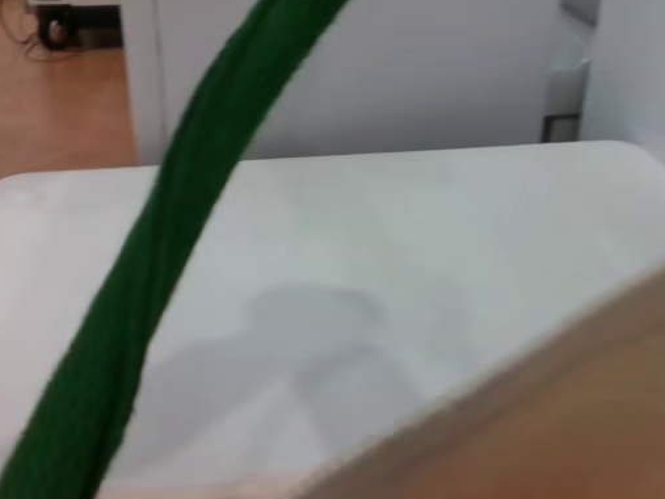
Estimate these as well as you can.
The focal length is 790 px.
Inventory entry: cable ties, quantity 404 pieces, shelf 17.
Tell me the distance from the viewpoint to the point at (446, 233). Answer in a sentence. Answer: The camera sees the point at (446, 233) at a depth of 58.0 cm.
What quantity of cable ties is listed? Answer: 404 pieces
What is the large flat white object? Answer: A tabletop
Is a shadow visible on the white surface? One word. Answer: Yes
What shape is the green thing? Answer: A long, narrow strip
